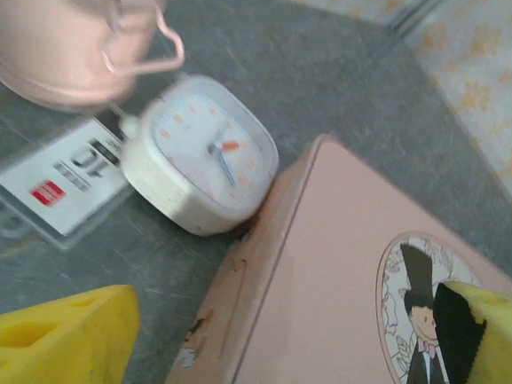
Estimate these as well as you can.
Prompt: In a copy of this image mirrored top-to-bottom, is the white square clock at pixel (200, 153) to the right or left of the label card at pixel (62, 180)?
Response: right

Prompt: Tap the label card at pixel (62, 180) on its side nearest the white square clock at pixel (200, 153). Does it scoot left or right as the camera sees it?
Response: left

